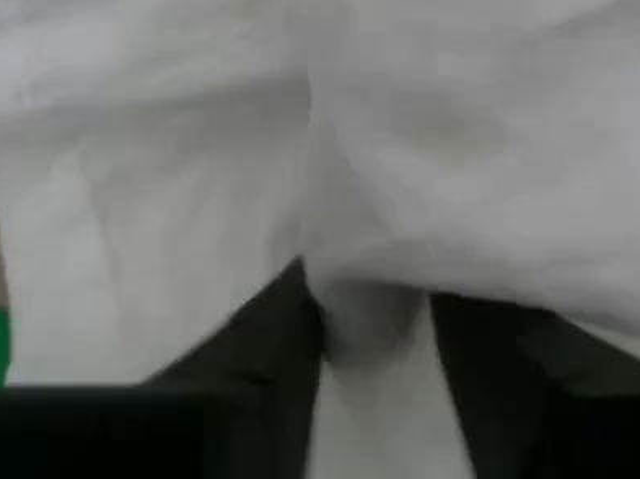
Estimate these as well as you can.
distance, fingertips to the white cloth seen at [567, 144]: 4.5 cm
